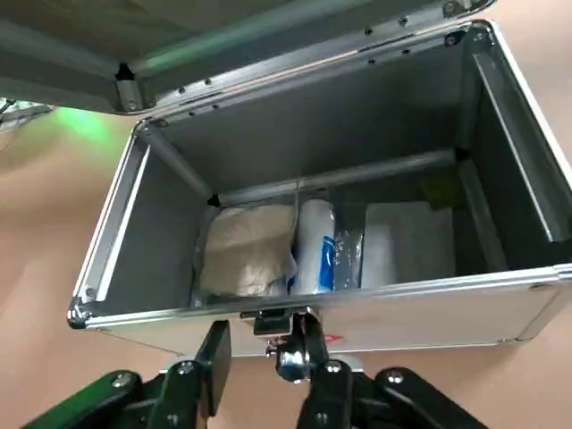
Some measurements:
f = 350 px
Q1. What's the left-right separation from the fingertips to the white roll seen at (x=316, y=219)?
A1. 3.2 centimeters right.

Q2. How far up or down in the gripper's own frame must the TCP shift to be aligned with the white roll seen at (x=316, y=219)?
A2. 3.8 centimeters up.

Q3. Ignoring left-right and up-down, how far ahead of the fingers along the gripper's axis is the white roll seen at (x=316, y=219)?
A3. Approx. 12.5 centimeters.

